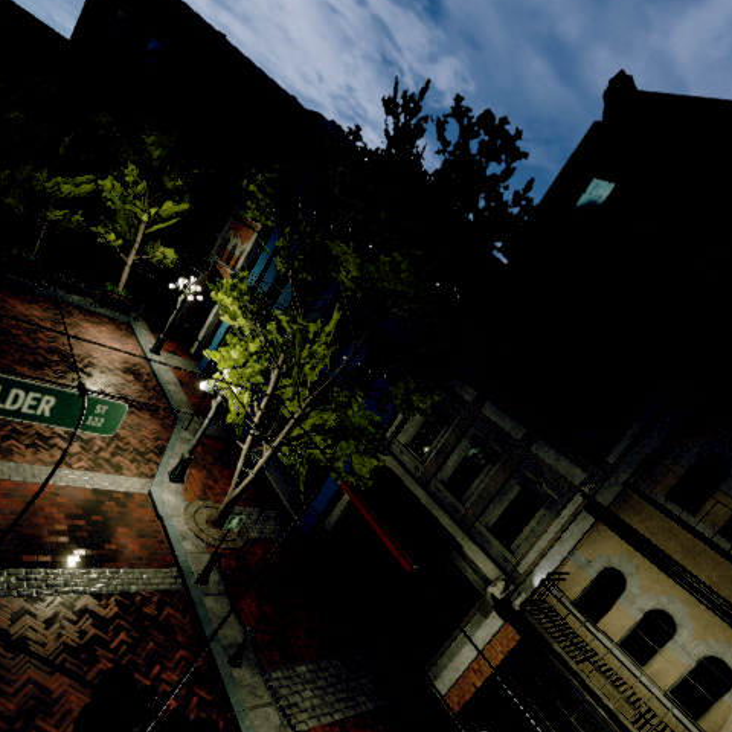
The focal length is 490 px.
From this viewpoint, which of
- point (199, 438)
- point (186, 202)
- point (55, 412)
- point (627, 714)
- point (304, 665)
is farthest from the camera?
point (186, 202)

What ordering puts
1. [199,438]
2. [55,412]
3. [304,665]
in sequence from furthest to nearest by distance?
[199,438], [304,665], [55,412]

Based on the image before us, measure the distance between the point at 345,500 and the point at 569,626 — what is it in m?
6.69

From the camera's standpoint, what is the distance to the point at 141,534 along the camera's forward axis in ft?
35.6

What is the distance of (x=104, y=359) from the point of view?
1760cm

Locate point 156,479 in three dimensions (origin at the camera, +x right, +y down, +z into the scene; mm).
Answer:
(-5634, 3092, 12751)

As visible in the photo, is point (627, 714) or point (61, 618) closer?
point (61, 618)

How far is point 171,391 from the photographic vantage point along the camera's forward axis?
18.1 m

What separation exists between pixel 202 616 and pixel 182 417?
27.6 feet

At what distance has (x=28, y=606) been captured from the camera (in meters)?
7.92

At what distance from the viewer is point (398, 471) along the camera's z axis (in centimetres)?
1294

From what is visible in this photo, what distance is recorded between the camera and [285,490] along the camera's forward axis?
635 inches

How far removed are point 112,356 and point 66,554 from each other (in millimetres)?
10460

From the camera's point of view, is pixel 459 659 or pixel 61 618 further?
pixel 459 659

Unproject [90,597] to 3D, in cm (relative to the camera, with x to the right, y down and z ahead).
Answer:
(-516, 435, 874)

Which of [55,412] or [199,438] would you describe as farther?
[199,438]

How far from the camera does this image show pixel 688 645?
27.4 feet

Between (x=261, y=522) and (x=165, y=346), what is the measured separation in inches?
445

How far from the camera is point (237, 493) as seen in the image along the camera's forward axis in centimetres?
1221

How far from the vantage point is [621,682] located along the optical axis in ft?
28.9

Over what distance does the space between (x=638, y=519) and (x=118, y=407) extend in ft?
30.7

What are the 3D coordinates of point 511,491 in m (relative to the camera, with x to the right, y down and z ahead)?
(3.32, 2.93, 11.14)

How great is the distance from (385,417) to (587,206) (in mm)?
7283
